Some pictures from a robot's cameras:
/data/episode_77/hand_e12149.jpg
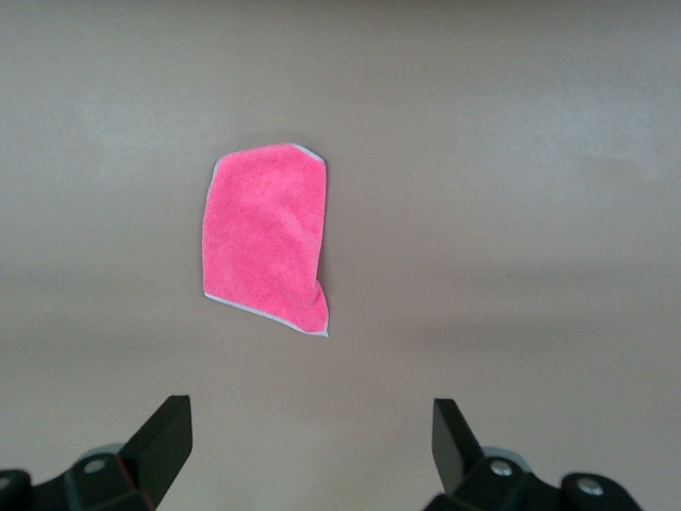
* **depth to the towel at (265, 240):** 0.562 meters
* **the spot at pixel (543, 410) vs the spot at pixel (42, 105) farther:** the spot at pixel (543, 410)
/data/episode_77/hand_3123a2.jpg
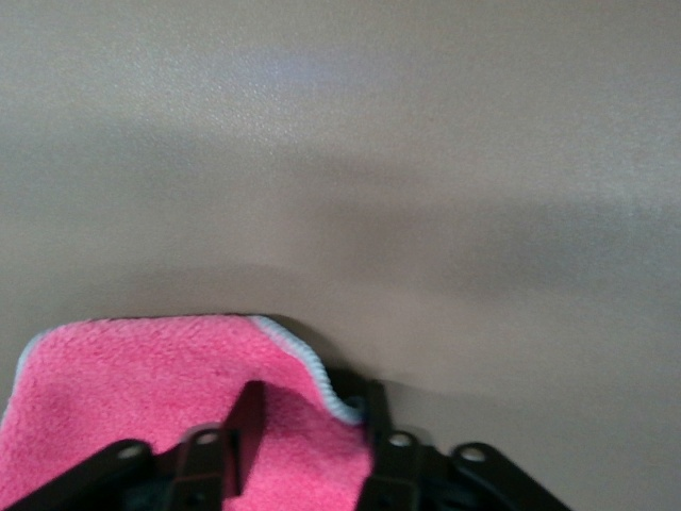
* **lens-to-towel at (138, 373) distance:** 0.146 meters
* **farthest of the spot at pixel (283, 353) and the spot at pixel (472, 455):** the spot at pixel (283, 353)
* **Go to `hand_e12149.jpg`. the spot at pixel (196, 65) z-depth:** 0.527 meters
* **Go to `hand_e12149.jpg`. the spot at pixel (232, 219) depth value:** 0.558 meters
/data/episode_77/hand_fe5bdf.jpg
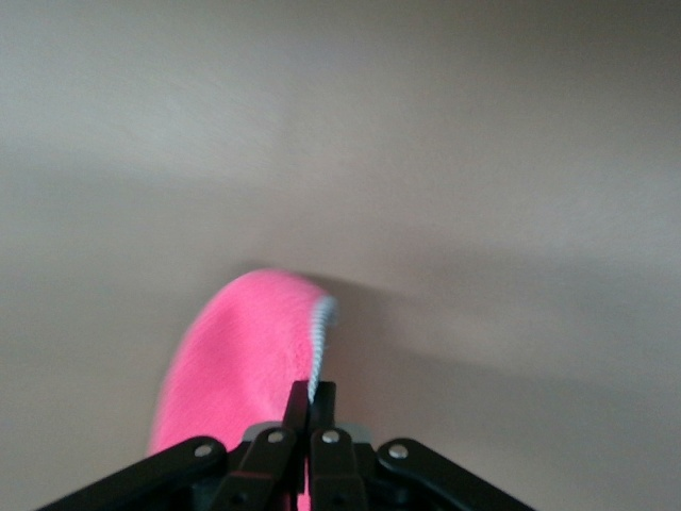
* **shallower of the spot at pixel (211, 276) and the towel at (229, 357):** the towel at (229, 357)
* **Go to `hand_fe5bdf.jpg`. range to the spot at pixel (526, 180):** 0.234 meters
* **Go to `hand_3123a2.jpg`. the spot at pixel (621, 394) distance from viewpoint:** 0.146 meters
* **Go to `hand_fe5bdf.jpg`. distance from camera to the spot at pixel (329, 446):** 0.113 meters
